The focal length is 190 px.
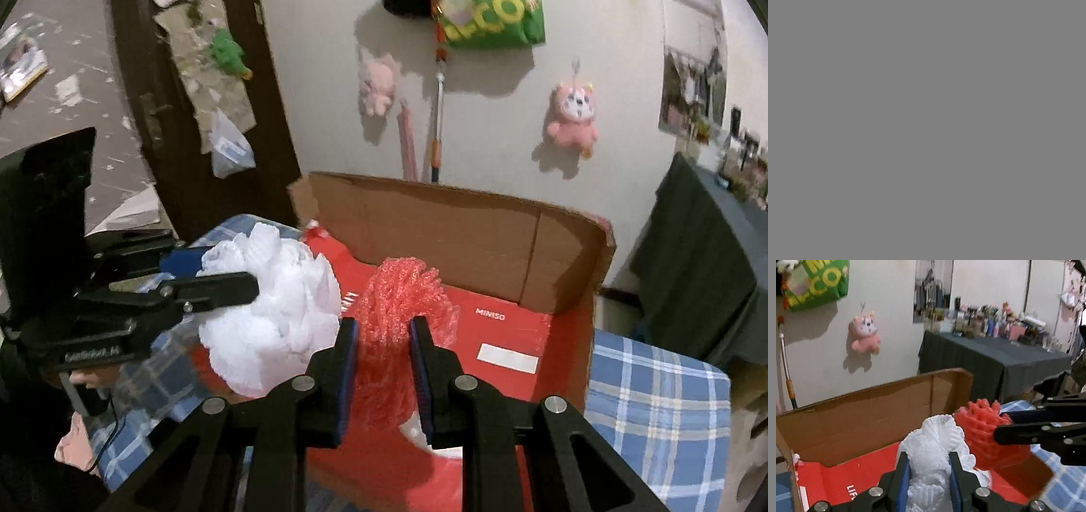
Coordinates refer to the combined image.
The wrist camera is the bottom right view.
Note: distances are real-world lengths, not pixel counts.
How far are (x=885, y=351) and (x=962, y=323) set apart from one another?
1.776 ft

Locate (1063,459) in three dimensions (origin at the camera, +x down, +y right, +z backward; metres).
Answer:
(0.049, 0.096, -0.100)

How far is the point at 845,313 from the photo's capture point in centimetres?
91.8

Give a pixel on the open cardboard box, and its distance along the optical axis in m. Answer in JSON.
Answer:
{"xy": [874, 412], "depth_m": 0.302}

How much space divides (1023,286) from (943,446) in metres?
2.119

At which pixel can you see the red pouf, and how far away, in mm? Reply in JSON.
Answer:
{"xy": [985, 433], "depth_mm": 161}

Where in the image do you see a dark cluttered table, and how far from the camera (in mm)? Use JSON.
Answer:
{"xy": [991, 355], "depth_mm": 865}

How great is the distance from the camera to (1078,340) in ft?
5.357

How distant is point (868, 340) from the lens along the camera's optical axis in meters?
0.981

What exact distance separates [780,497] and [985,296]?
1.716 metres

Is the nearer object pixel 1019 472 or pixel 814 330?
pixel 1019 472

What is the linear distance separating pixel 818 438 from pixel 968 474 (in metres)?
0.262

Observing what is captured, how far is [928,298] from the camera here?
1.161 meters

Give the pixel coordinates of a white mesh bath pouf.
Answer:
[931, 442]

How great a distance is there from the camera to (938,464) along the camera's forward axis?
99 mm

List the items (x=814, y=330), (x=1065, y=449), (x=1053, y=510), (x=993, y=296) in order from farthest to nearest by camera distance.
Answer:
(x=993, y=296)
(x=814, y=330)
(x=1053, y=510)
(x=1065, y=449)

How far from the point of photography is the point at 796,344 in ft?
2.693

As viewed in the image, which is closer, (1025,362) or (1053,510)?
(1053,510)

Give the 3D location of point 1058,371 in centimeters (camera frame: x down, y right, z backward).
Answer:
(-15.6, 104.4, -125.2)

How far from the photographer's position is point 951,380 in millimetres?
377

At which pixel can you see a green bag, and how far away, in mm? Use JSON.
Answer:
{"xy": [819, 273], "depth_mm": 590}

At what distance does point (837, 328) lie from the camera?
93.3 cm
